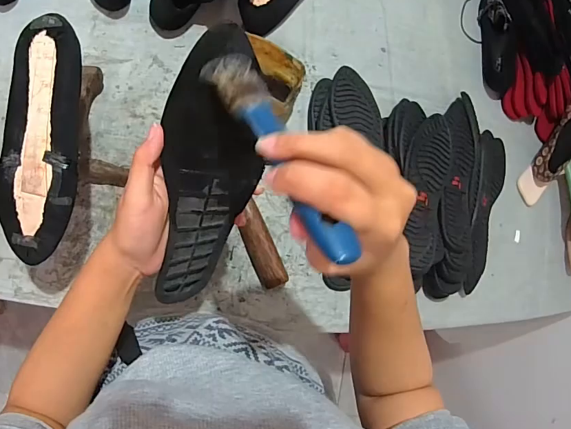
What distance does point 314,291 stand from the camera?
572 mm

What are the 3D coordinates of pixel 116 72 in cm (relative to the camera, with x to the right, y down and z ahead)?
(-22.6, -19.3, 52.3)

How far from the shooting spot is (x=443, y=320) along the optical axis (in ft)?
2.053

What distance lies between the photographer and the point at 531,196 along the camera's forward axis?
70.9cm

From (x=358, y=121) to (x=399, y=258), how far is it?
31.8cm

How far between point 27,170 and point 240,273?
0.298 meters

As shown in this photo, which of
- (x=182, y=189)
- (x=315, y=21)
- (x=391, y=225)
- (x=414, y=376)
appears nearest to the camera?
(x=391, y=225)

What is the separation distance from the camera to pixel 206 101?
27.8 cm

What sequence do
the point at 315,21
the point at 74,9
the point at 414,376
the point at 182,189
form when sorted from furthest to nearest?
the point at 315,21 > the point at 74,9 > the point at 414,376 > the point at 182,189

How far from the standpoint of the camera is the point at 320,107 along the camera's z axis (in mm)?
570

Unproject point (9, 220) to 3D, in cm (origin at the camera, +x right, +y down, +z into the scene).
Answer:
(-25.9, 1.0, 34.0)

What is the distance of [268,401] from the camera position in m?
0.289

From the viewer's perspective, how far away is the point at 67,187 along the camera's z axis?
0.344 metres

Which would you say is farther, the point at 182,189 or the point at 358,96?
the point at 358,96

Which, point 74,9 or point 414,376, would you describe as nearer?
point 414,376

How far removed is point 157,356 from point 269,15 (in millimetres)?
473

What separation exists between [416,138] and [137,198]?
43.1cm

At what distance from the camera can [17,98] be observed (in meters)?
0.319

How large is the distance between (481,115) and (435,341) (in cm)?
69.5

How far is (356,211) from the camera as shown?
196mm

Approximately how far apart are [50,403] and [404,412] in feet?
1.011

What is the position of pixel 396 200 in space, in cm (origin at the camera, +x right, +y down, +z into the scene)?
(5.7, -0.7, 21.4)
